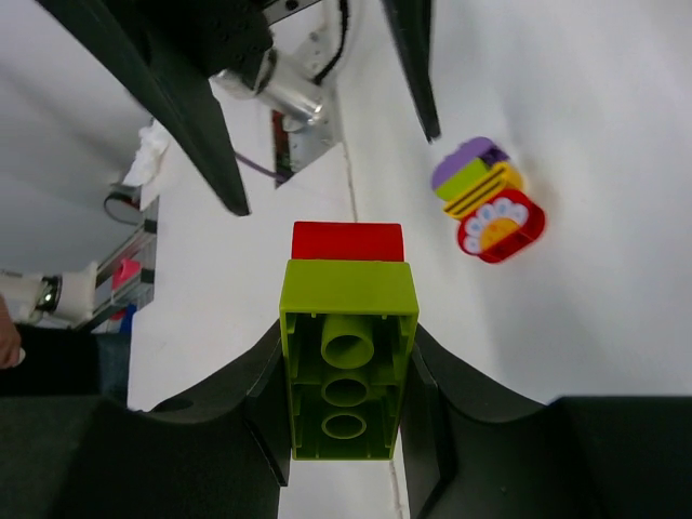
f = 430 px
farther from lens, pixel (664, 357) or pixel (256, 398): Pixel (664, 357)
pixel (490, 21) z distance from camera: 40.1 centimetres
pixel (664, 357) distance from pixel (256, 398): 27.9 centimetres
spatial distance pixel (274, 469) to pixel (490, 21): 43.9 centimetres
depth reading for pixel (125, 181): 96.5 centimetres
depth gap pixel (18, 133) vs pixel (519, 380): 74.0 centimetres
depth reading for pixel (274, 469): 9.5 centimetres
